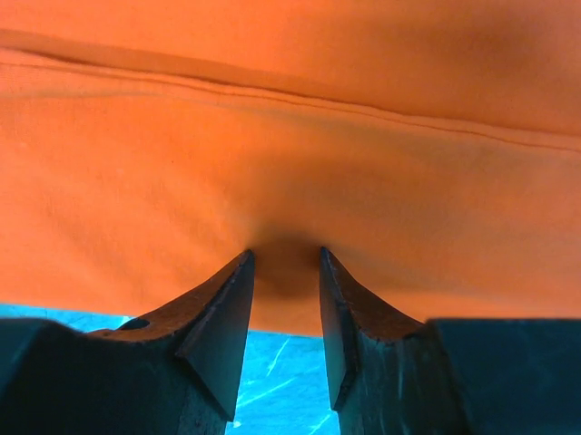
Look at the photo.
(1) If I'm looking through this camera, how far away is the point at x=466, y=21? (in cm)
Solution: The camera is separated from the point at x=466, y=21 by 10.7 cm.
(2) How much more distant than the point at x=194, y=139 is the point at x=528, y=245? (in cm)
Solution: Depth-wise, the point at x=528, y=245 exceeds the point at x=194, y=139 by 2.2 cm.
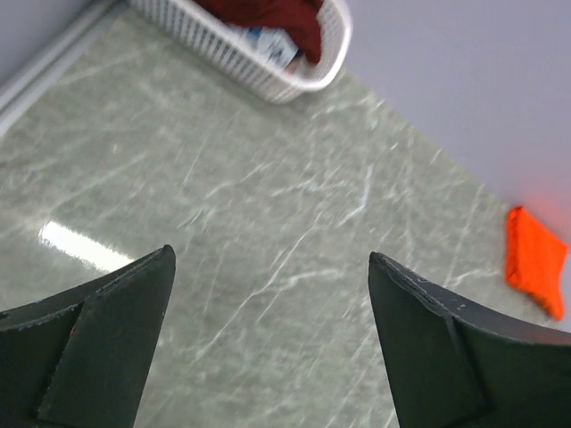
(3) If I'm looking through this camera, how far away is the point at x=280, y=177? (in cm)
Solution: The camera is separated from the point at x=280, y=177 by 54.2 cm.
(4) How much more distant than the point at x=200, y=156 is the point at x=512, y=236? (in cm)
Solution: Depth-wise, the point at x=512, y=236 exceeds the point at x=200, y=156 by 31.7 cm.
